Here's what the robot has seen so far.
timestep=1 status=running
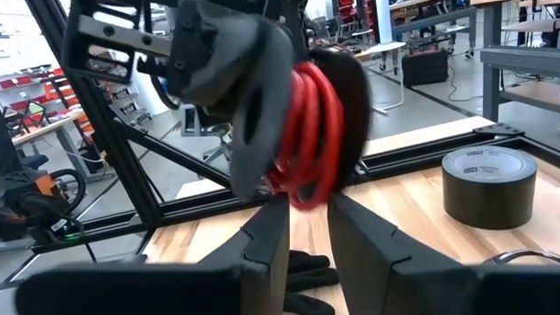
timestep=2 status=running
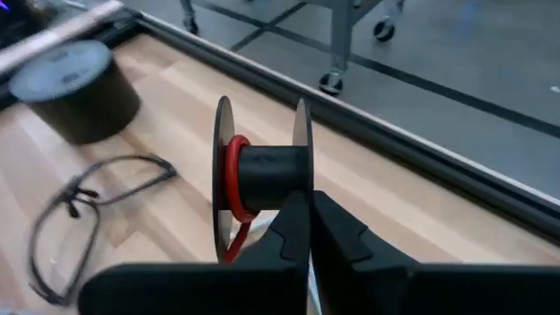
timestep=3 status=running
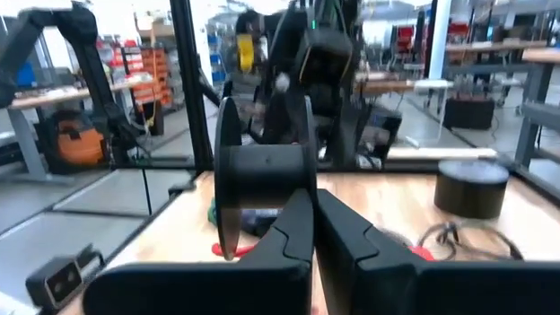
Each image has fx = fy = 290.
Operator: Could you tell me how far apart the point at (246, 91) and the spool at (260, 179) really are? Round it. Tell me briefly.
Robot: Best guess: 18 cm.
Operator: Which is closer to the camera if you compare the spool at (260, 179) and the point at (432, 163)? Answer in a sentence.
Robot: The spool at (260, 179) is closer to the camera.
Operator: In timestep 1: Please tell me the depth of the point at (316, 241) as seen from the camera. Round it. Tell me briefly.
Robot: Estimated at 45 cm.
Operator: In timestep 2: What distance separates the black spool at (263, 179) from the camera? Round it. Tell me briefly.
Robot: 11 cm from the camera.
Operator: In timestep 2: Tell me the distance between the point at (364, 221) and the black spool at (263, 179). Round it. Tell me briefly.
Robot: Around 17 cm.
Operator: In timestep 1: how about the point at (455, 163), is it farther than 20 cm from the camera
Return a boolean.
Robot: true
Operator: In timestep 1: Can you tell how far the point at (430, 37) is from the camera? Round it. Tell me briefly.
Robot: 430 cm or so.
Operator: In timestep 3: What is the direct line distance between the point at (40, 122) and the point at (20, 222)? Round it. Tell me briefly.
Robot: Straight line: 112 cm.
